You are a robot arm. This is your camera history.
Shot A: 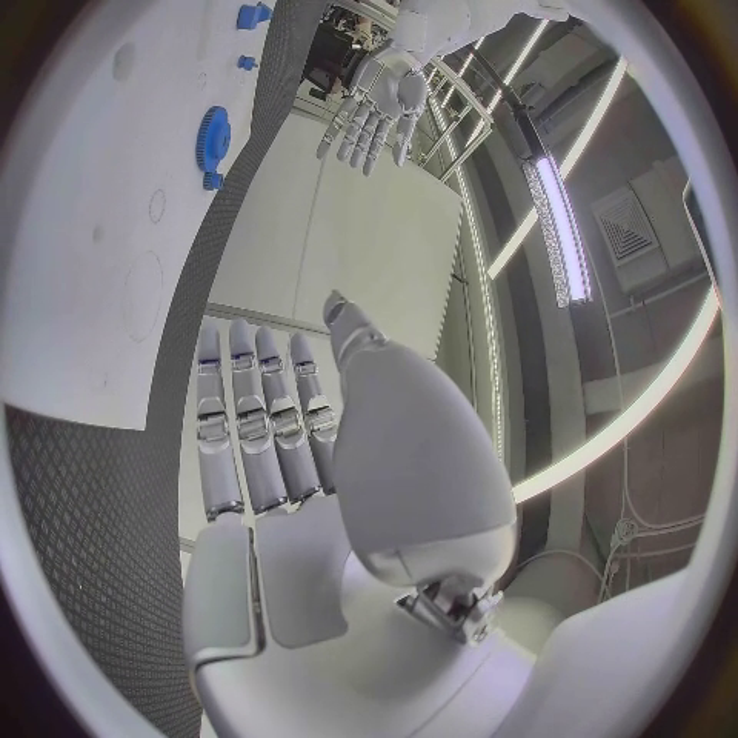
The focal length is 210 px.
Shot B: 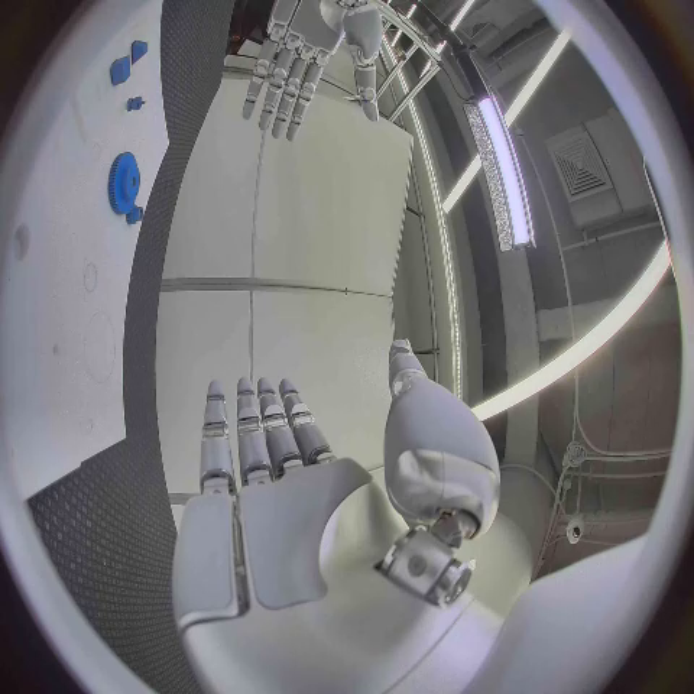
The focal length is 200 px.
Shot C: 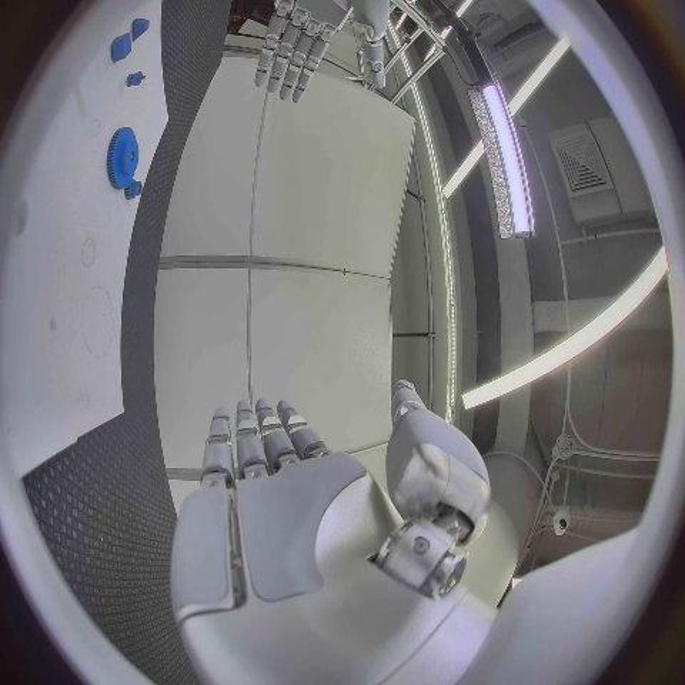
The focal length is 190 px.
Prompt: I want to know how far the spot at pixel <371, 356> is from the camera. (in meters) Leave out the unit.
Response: 1.30

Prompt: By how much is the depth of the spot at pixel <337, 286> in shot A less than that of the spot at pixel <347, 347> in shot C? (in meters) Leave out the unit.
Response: 0.16

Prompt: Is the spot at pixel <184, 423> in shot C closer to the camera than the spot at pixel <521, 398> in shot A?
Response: yes

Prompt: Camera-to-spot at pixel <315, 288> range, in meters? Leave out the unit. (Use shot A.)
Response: 1.02

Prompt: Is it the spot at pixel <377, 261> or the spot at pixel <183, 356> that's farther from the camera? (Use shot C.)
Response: spot at pixel <377, 261>

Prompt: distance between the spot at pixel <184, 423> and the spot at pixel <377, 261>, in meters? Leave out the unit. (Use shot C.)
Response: 1.43

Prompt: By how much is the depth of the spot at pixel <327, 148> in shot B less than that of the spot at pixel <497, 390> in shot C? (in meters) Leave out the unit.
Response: 0.29

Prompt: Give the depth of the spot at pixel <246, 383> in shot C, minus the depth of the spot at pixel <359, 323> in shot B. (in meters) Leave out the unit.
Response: -0.33

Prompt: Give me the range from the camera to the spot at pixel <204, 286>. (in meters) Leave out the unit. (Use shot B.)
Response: 0.85

